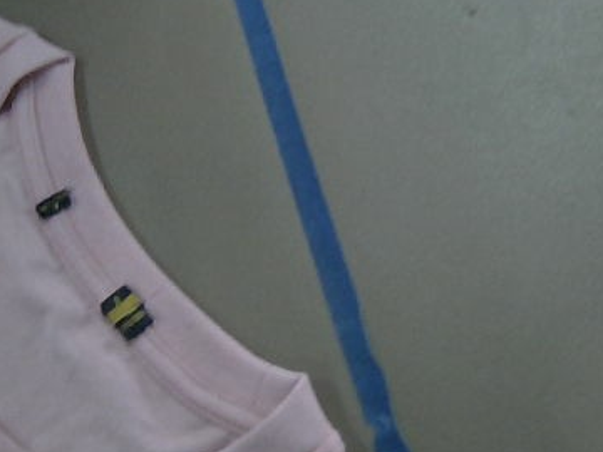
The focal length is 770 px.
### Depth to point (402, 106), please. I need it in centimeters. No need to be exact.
26 cm

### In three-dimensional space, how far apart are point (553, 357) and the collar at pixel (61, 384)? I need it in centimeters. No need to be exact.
16 cm

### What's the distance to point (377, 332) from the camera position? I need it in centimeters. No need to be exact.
24 cm

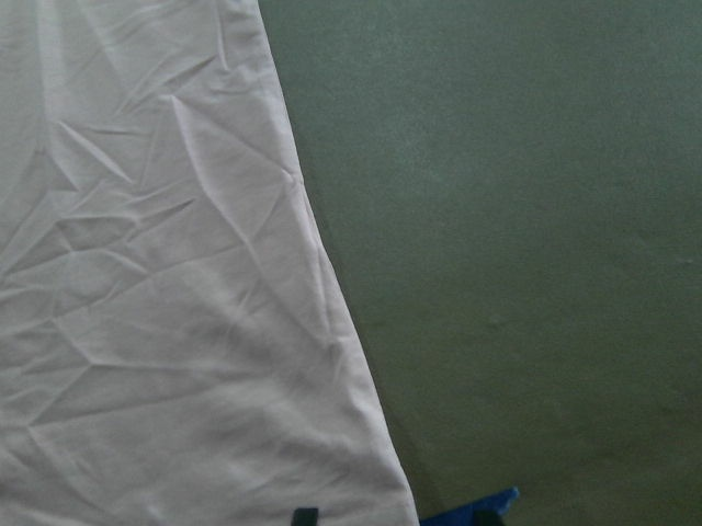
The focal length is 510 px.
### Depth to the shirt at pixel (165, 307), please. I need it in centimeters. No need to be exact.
20 cm

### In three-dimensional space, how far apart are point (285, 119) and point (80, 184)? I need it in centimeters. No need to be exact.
10 cm

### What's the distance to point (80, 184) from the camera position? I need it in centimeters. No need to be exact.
23 cm

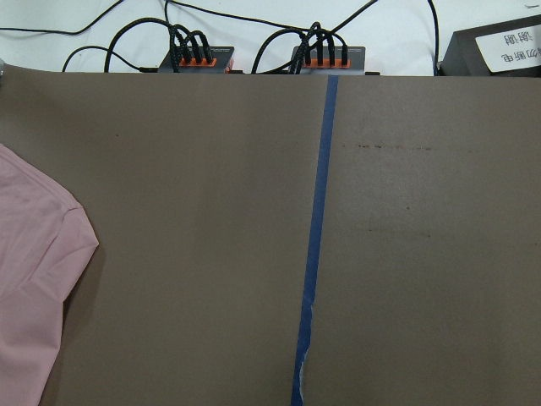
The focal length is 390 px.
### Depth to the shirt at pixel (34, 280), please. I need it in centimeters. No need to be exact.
36 cm

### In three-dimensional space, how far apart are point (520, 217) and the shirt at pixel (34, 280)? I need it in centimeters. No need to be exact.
43 cm

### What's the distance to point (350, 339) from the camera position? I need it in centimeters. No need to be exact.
31 cm

